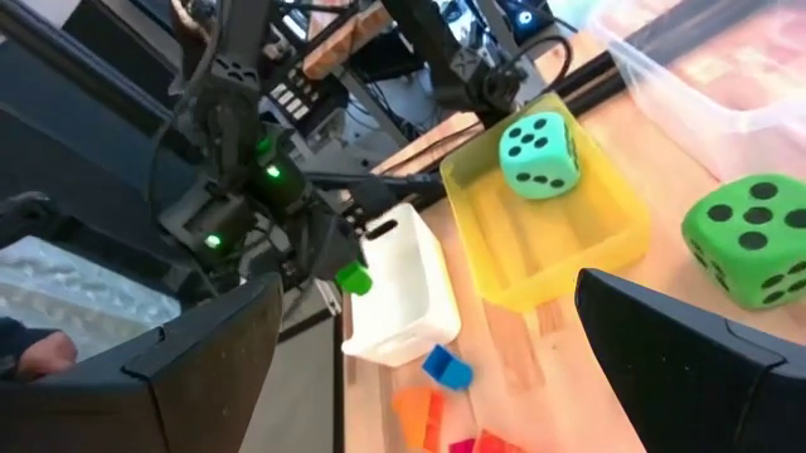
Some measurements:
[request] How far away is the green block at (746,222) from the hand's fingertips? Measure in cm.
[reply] 32.9 cm
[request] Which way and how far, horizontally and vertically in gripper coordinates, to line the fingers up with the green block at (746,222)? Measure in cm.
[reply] 25.6 cm to the right, 5.4 cm down
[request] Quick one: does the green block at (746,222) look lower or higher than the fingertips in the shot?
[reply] higher
